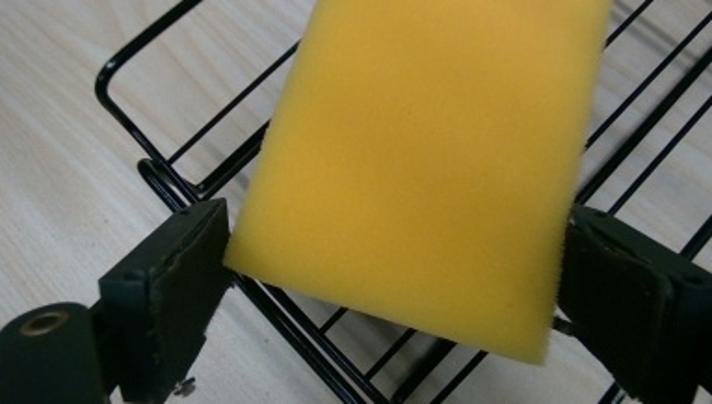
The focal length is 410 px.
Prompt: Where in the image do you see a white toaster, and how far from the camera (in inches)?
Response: not in frame

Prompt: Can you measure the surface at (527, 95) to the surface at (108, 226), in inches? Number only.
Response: 6.1

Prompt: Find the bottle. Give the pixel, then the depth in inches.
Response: not in view

